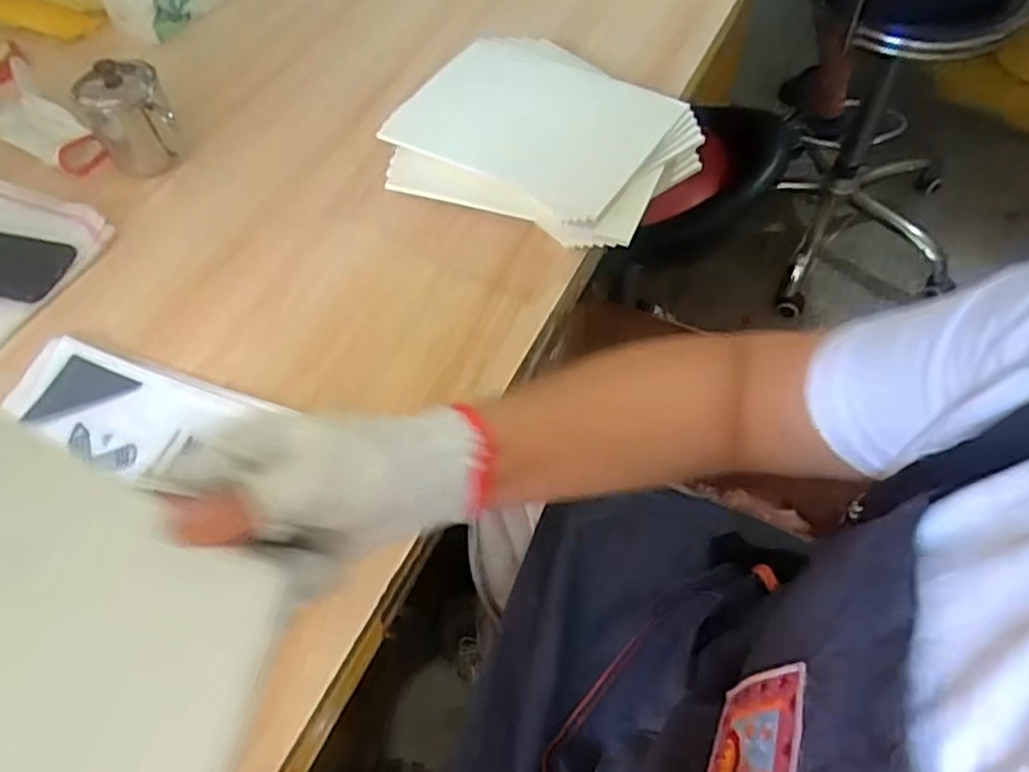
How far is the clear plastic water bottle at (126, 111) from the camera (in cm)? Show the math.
Edges: (100, 59), (152, 177)
True span: about 14.1 cm
Apparent span = sqrt((152 - 100)^2 + (177 - 59)^2) = 129 px
Focal length: about 710 px
Distance from the camera = focal length * true span / apparent span = 710 * 14.1 / 129 = 77.6 cm
